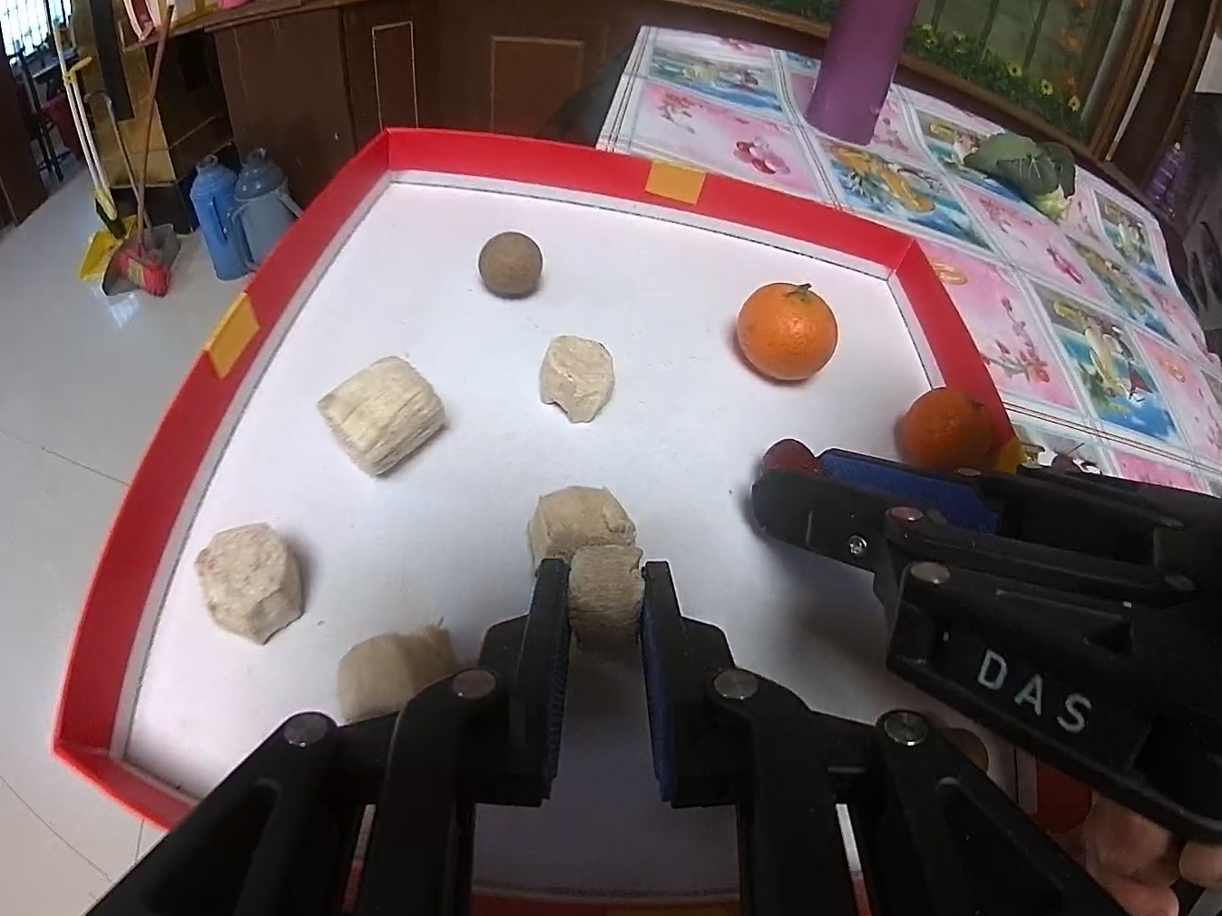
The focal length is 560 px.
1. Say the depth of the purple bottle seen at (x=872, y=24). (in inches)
The purple bottle seen at (x=872, y=24) sits about 12.5 inches away.
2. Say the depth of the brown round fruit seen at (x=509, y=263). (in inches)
The brown round fruit seen at (x=509, y=263) sits about 7.2 inches away.
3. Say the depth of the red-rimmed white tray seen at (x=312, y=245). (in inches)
The red-rimmed white tray seen at (x=312, y=245) sits about 7.0 inches away.
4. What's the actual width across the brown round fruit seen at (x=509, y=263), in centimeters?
2.2 centimeters or so.
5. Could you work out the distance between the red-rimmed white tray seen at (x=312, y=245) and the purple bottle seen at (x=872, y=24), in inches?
It comes to 16.9 inches.
